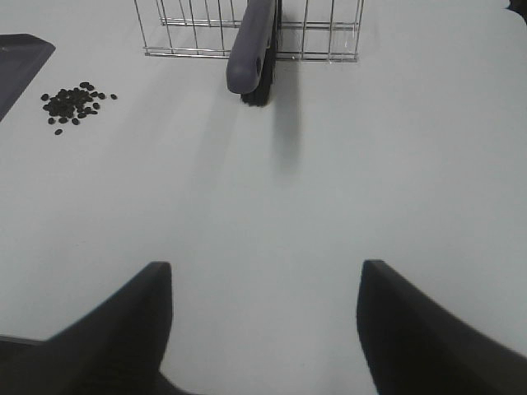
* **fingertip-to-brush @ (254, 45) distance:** 286 mm
